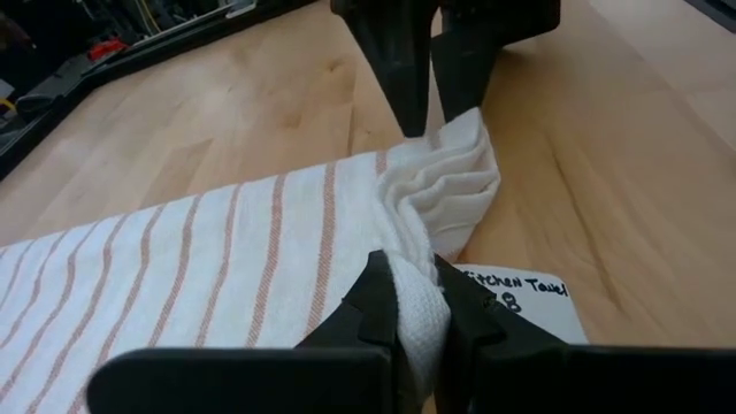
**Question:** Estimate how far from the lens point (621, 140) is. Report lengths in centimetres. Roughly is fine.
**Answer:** 19 cm

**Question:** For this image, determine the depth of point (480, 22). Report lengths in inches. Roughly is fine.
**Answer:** 9 in

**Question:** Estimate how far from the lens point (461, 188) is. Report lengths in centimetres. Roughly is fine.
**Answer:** 17 cm

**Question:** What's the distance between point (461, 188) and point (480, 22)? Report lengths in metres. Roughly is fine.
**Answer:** 0.12 m

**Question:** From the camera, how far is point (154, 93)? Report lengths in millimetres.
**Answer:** 499 mm

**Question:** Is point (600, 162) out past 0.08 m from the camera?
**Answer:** yes

